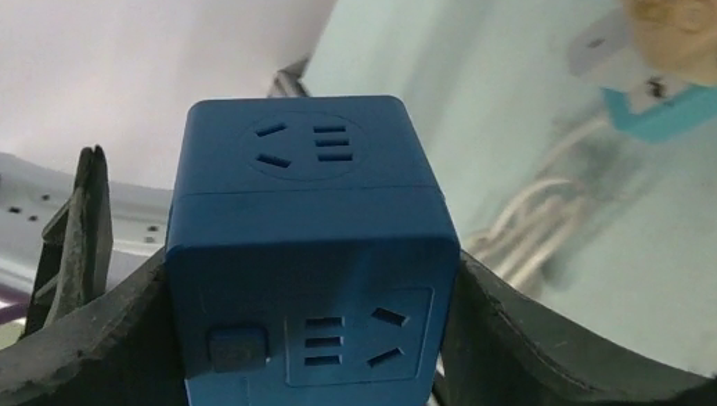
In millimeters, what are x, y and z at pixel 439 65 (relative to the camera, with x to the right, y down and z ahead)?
(74, -126, 550)

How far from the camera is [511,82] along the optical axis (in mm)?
474

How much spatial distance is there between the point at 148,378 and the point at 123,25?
705 mm

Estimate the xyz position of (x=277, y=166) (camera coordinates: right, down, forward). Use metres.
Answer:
(-0.018, -0.008, 0.132)

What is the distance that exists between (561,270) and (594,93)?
0.399 feet

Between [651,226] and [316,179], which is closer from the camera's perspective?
[316,179]

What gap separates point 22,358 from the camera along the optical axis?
0.08 meters

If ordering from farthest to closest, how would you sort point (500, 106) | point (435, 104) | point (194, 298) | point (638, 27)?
1. point (435, 104)
2. point (500, 106)
3. point (638, 27)
4. point (194, 298)

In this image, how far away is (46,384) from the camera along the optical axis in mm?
66

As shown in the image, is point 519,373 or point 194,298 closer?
point 519,373

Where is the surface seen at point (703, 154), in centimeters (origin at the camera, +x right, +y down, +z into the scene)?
(19.4, -2.8, 34.7)

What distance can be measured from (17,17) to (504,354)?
743 millimetres

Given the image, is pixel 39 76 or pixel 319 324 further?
pixel 39 76

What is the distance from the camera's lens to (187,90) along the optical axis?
0.80 metres

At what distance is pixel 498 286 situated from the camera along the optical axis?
11.2 cm

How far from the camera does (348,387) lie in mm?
138

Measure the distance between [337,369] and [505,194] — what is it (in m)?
0.35

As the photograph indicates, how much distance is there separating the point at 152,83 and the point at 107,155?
12.8 cm

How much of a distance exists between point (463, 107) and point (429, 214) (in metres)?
0.41

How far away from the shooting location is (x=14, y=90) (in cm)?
70.3

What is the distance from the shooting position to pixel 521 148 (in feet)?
1.50

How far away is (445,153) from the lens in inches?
20.74

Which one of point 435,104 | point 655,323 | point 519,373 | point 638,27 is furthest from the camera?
point 435,104
